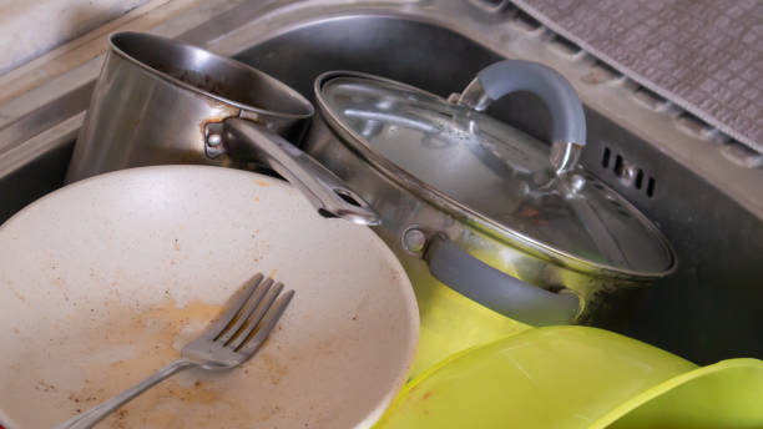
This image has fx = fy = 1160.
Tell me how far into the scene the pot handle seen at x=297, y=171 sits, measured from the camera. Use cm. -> It's 67.1 cm away.
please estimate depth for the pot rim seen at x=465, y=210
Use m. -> 0.664 m or so.
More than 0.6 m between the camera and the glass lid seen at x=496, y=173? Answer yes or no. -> Yes.
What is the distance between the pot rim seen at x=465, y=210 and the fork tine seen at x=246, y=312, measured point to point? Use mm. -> I get 143 mm.
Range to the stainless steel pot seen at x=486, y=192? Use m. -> Somewhere near 0.743 m.
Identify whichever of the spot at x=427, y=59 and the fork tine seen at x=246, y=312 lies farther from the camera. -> Farther: the spot at x=427, y=59
